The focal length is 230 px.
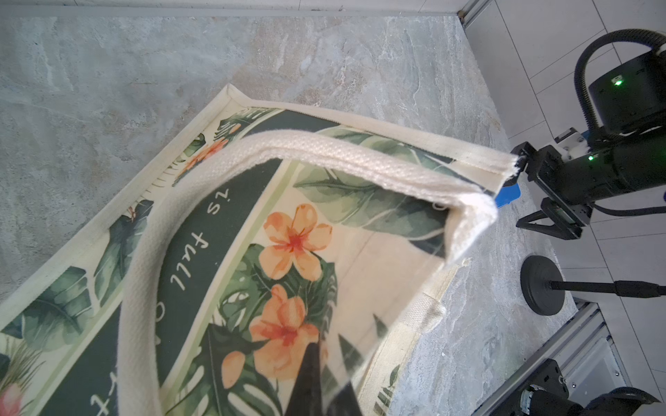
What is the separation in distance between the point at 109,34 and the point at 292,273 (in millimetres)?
403

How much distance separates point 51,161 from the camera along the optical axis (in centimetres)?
26.0

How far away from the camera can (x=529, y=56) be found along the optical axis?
0.53m

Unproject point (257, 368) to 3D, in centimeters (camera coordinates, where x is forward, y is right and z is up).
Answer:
(11.3, -3.3, -6.9)

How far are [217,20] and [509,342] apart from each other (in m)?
0.72

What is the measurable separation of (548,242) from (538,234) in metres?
0.04

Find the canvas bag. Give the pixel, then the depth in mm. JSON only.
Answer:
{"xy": [288, 252], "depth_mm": 134}

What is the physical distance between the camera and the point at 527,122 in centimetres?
55.9

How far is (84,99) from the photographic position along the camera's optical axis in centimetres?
28.1

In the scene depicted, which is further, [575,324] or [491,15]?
[491,15]

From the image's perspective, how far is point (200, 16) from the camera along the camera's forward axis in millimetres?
349

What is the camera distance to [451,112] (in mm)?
495

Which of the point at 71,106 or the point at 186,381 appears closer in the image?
the point at 186,381

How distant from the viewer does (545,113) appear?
0.53 meters

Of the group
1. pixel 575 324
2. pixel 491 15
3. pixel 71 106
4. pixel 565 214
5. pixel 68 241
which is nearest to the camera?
pixel 68 241

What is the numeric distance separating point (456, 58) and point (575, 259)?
522mm

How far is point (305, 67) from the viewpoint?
1.292ft

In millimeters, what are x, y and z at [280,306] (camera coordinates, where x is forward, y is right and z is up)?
(122, -23, -44)
